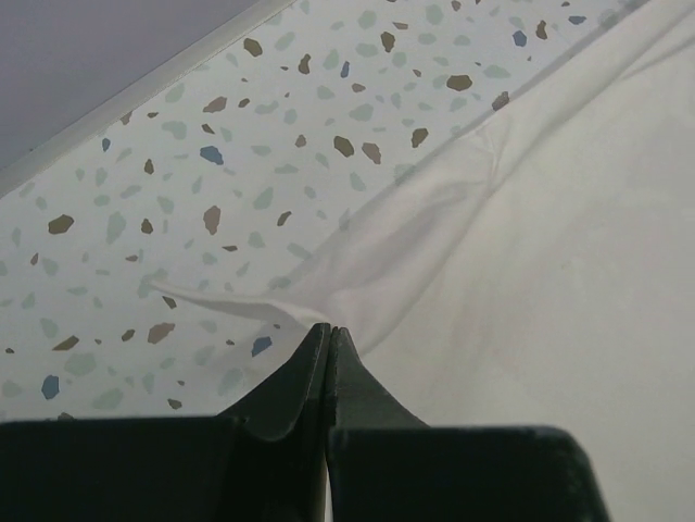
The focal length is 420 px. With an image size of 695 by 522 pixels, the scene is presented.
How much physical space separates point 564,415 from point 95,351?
13.00 inches

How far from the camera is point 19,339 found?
294 millimetres

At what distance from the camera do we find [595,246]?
0.320 m

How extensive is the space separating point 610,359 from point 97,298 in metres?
0.372

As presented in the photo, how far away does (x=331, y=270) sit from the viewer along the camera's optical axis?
0.311 metres

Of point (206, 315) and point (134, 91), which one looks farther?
point (134, 91)

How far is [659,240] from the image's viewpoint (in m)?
0.322

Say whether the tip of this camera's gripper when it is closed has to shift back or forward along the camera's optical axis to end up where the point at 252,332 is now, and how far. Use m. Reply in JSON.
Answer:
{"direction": "forward", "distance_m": 0.151}

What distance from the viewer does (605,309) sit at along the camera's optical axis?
12.16 inches

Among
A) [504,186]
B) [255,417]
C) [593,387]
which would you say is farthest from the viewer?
[504,186]

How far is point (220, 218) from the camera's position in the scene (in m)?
0.318

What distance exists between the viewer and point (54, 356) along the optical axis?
0.959ft

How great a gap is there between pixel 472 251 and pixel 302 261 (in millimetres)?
127

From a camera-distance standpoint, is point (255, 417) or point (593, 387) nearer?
point (255, 417)

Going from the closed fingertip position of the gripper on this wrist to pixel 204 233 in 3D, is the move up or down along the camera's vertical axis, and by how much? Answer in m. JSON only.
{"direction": "up", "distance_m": 0.048}

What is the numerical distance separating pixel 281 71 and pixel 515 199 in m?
0.216

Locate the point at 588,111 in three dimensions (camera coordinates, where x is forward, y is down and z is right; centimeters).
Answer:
(34.7, -12.6, 19.3)

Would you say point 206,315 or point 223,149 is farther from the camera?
point 223,149

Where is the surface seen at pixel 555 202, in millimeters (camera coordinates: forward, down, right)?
(327, -48, 156)

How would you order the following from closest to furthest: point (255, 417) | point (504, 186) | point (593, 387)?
point (255, 417) < point (593, 387) < point (504, 186)

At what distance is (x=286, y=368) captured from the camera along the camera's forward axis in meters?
0.103

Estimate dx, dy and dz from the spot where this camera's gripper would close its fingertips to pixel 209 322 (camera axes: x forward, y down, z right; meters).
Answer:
(0.152, 0.017, -0.095)

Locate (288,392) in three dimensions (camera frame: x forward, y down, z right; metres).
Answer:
(0.088, 0.026, -0.014)

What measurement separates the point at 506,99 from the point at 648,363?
0.229m

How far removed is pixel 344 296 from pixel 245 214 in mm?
97

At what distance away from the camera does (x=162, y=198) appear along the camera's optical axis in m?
0.320

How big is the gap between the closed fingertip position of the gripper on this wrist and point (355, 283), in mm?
162
